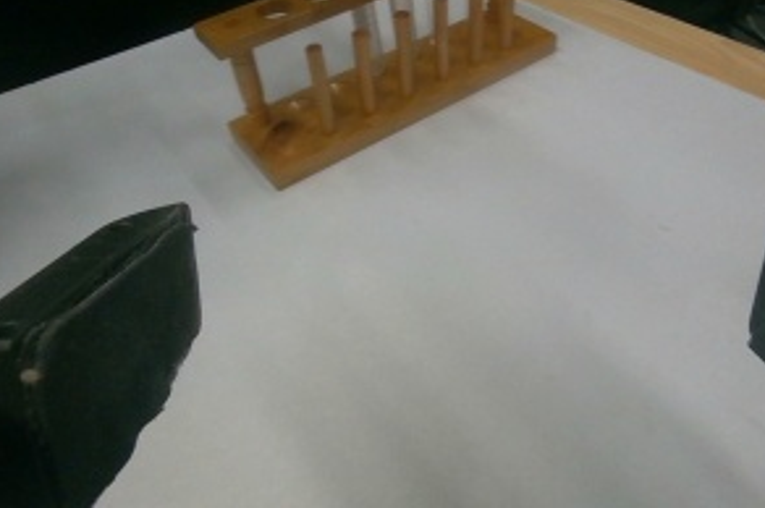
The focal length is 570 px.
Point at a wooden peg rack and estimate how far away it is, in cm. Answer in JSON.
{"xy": [307, 132], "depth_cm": 35.9}
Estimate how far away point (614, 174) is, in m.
0.34
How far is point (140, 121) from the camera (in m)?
0.41
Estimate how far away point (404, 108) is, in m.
0.37
